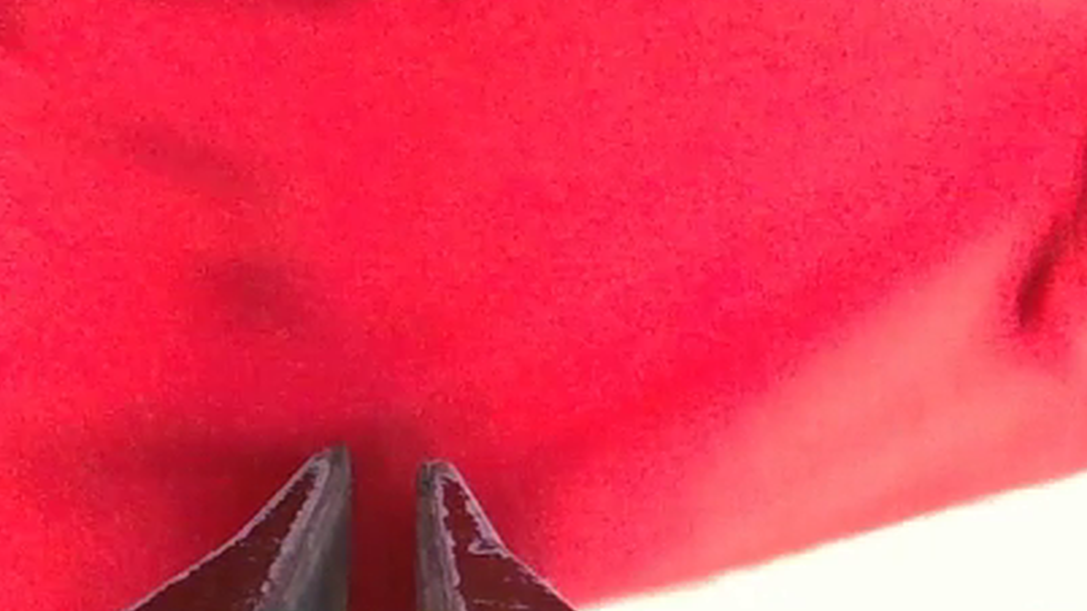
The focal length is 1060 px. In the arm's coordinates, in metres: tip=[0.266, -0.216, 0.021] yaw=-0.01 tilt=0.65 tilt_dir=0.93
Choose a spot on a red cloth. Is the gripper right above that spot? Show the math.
Red cloth: pixel (712, 120)
Going straight down, the gripper lands at: (335, 427)
Gap right in the picture ≈ 0.062 m
Gap up in the picture ≈ 0.046 m
Picture right, in the arm's axes = (cos(yaw), sin(yaw)) = (cos(-0.01), sin(-0.01)) = (1.000, -0.010)
Picture up, in the arm's axes = (-sin(yaw), cos(yaw)) = (0.010, 1.000)
Move = gap right × picture right + gap up × picture up = 0.062 × (1.000, -0.010) + 0.046 × (0.010, 1.000) = (0.062, 0.045) m
Target = tip + move = (0.266, -0.216) + (0.062, 0.045) = (0.328, -0.171) m
Distance to move = √(0.062² + 0.045²) = 0.077 m
Lined up (within 0.02 m)? 0.077 ≥ 0.02, so no
